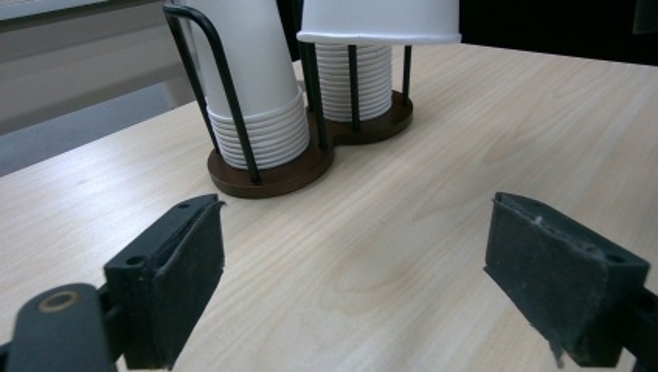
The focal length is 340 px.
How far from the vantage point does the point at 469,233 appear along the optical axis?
0.20 metres

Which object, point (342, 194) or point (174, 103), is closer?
point (342, 194)

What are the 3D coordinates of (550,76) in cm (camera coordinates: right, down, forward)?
(25.1, -12.5, 37.9)

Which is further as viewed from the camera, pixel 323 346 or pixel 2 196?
pixel 2 196

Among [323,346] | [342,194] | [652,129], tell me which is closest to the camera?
[323,346]

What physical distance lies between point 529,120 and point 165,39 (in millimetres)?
1480

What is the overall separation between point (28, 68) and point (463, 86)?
4.721 feet

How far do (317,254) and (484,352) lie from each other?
3.88 inches

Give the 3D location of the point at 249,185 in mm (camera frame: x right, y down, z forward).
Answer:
(-58, -1, 246)

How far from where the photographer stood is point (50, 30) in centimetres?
113.9

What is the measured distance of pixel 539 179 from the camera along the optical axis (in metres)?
0.24

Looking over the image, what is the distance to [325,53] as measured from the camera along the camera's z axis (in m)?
0.27

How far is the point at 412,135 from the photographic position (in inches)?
11.92

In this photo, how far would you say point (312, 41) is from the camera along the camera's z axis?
0.494 ft

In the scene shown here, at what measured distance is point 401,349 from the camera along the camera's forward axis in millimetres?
152

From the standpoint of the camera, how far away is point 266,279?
191mm

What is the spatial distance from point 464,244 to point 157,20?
153.4cm

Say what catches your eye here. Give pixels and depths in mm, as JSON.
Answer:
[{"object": "wider cup", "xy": [379, 22], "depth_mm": 138}]
